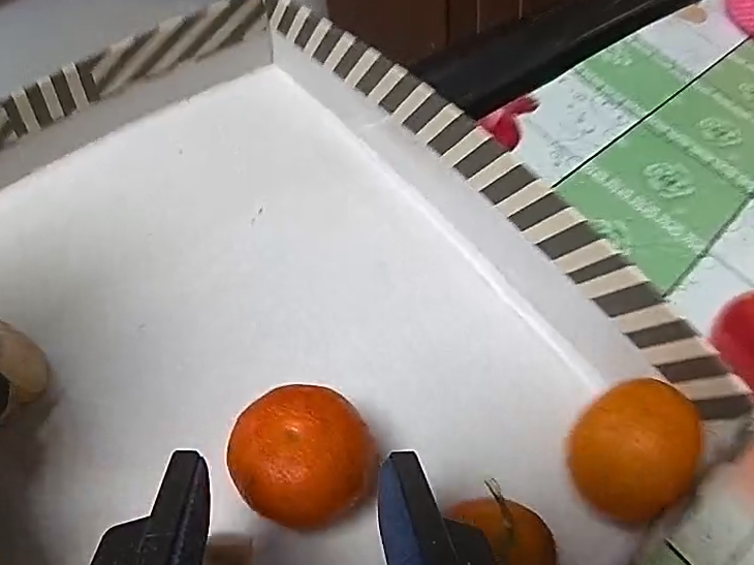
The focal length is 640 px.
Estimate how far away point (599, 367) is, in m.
0.153
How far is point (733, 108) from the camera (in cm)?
23.3
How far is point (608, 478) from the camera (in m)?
0.125
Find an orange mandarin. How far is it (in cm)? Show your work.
Position in the image: (301, 456)
Opposite edges: (264, 394), (340, 521)
Size in the image = sqrt((340 - 264)^2 + (521 - 394)^2) = 148 px
Actual size: about 3.3 cm
Depth = focal length * actual size / size in the image = 640 * 3.3 / 148 = 14.3 cm
